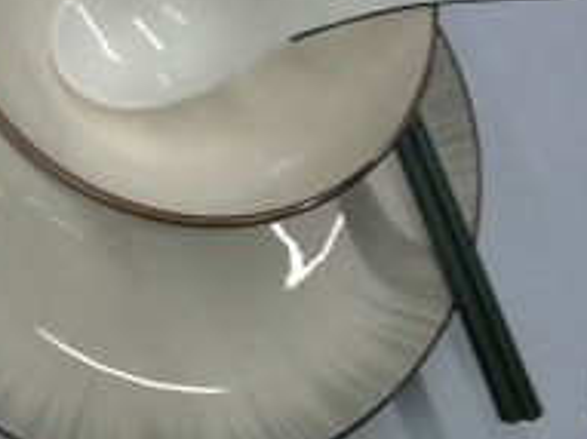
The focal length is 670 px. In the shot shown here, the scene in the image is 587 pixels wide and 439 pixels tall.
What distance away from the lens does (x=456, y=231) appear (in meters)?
0.207

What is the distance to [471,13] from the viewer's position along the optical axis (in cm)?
26.0

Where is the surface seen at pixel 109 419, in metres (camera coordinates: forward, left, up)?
(0.184, 0.053, -0.057)

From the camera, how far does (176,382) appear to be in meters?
0.199

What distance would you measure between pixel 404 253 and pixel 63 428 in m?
0.118

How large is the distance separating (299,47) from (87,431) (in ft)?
0.422

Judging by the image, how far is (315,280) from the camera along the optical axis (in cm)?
21.8

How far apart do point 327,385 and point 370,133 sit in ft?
0.269

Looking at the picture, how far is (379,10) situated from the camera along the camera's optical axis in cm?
16.6

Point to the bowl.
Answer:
(305, 133)

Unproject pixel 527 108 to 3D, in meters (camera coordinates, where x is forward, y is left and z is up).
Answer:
(0.262, -0.086, 0.041)

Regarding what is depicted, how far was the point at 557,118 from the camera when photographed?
0.266 meters

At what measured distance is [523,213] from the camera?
256 millimetres

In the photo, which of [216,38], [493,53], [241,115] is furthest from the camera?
[493,53]

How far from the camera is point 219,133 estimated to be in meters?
0.201

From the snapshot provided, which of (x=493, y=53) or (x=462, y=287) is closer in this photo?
(x=462, y=287)

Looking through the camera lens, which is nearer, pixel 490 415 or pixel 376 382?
pixel 376 382

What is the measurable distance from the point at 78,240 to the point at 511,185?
15.7 cm
